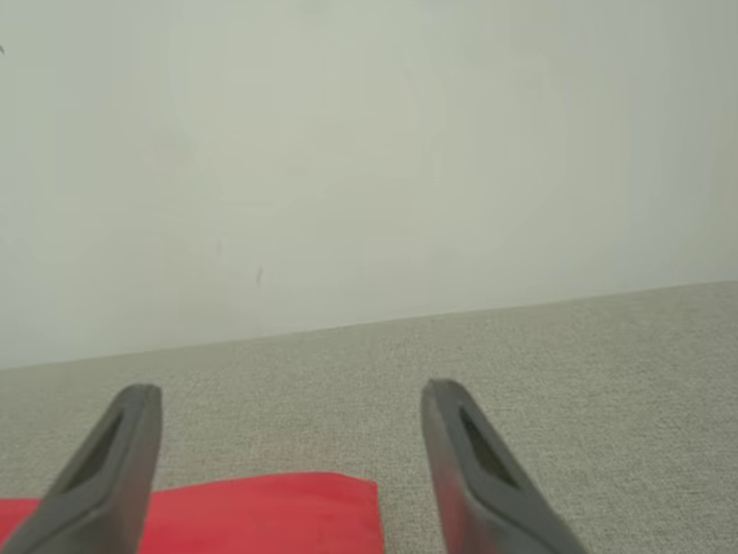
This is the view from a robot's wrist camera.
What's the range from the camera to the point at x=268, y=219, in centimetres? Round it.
63 cm

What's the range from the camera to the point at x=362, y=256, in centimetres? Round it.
63 cm

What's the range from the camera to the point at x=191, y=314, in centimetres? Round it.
66 cm

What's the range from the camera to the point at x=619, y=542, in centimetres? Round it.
24 cm

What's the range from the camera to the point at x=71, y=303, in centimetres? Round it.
66 cm

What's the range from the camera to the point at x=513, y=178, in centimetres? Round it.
61 cm

